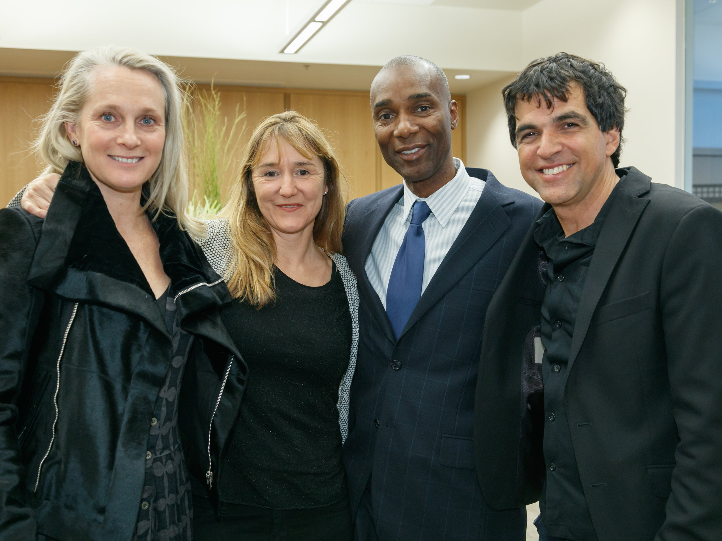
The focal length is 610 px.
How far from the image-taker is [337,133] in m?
7.85

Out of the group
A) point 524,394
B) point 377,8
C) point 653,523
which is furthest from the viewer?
point 377,8

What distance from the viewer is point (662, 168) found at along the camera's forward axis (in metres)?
5.04

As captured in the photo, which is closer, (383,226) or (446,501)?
(446,501)

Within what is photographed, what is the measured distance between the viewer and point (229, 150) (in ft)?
24.8

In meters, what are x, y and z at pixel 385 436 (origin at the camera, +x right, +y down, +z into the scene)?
(0.07, 0.51, 1.86)

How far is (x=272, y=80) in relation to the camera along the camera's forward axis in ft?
23.9

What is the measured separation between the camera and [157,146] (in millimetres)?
1613

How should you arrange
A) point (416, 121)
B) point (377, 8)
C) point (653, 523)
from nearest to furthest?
point (653, 523)
point (416, 121)
point (377, 8)

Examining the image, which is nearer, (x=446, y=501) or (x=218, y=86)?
(x=446, y=501)

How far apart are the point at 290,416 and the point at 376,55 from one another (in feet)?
18.1

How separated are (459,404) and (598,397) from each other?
0.46 metres

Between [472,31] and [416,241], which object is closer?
[416,241]

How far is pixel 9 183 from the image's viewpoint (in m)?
7.03

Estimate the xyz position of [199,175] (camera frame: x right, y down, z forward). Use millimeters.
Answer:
(-1209, -714, 4548)

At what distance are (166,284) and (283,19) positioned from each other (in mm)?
5318

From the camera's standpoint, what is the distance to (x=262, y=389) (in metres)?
1.78

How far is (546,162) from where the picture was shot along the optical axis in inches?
63.3

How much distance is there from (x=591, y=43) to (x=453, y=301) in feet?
16.2

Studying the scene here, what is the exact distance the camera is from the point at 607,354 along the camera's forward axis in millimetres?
1416

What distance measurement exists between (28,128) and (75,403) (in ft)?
22.3

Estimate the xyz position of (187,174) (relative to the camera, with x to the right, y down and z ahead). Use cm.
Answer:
(-53, -29, 185)

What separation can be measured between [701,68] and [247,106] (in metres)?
4.93
